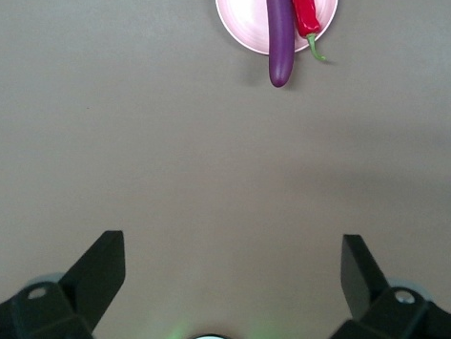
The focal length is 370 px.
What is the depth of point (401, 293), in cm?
10.5
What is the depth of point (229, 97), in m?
0.64
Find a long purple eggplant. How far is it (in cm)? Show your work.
Location: (279, 10)
Opposite edges: (267, 5), (291, 4)
Apparent span = √((291 - 267)² + (5 - 4)²) = 24 px
Physical span ≈ 3.7 cm
Depth = focal length · physical span / apparent span = 370 · 3.7 / 24 = 57.0 cm
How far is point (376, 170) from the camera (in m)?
0.66
